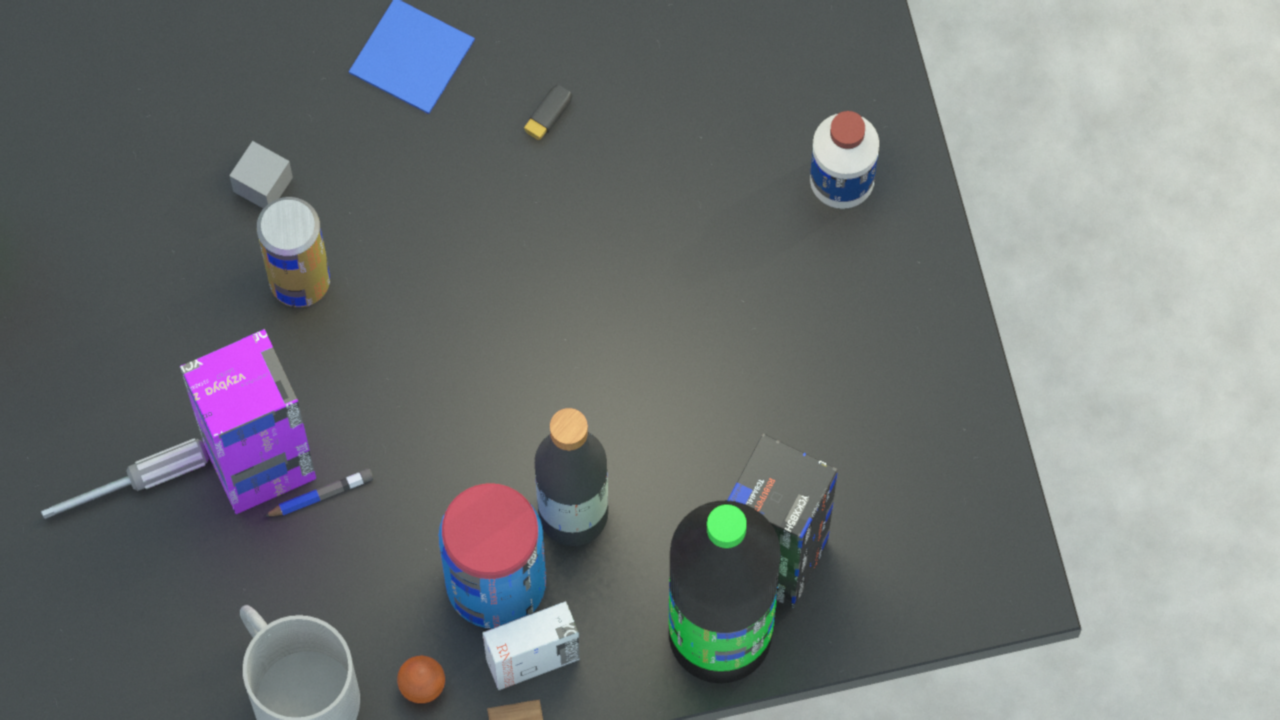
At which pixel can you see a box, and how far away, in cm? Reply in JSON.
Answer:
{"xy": [532, 645], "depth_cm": 350.0}

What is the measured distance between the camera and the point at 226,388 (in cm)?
344.7

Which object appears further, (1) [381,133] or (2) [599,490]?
(1) [381,133]

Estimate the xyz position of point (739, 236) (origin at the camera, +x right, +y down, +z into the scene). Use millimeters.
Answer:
(87, -108, 3712)

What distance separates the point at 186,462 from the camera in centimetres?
362.0

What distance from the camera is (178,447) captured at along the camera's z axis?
3627 millimetres

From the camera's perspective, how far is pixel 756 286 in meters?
3.696

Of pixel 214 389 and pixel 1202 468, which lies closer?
pixel 214 389

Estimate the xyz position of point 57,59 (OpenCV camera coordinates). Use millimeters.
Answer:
(-517, -267, 3769)

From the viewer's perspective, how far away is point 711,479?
3637 millimetres

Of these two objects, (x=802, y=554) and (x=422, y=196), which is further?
(x=422, y=196)

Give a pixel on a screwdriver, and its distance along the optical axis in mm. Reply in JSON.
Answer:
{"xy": [145, 473], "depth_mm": 3616}

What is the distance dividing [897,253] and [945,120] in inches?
39.20

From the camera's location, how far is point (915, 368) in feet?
12.042

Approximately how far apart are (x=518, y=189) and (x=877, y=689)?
95.7cm

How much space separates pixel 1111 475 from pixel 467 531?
126.0 centimetres

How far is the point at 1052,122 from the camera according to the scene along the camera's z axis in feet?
15.352

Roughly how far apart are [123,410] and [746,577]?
63.0 centimetres

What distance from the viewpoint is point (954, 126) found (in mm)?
4678
